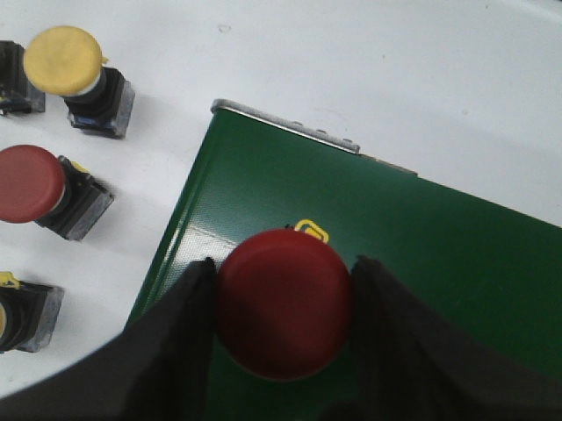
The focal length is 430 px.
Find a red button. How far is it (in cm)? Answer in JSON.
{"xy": [29, 182], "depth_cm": 20.1}
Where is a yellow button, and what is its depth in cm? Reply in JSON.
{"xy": [62, 62], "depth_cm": 21.5}
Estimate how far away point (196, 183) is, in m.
0.21
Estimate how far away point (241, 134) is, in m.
0.22
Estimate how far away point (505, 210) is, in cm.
22.1
